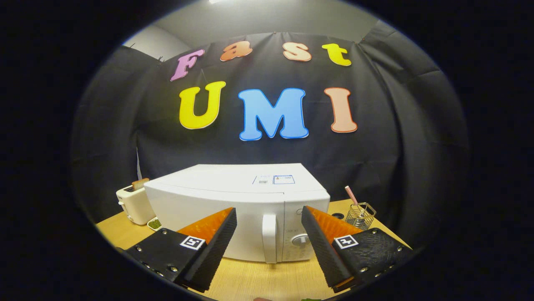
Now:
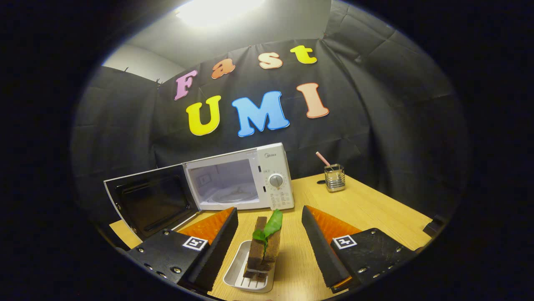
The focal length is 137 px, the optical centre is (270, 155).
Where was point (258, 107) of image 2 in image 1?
[273, 105]
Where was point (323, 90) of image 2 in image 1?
[355, 100]
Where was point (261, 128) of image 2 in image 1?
[271, 134]
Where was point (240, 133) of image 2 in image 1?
[242, 136]
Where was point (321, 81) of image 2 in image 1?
[353, 88]
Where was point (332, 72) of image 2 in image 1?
[367, 81]
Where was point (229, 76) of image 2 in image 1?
[241, 61]
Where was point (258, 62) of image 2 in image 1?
[282, 50]
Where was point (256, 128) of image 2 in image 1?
[264, 133]
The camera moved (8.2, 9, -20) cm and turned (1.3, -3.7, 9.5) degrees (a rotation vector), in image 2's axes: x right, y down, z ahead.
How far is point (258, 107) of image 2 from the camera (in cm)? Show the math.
Same point in image 1: (273, 105)
Lens distortion: too large to triangulate
Depth ~ 82.7 cm
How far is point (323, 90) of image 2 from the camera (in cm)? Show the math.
Same point in image 1: (355, 100)
Lens distortion: too large to triangulate
Depth ~ 74.6 cm
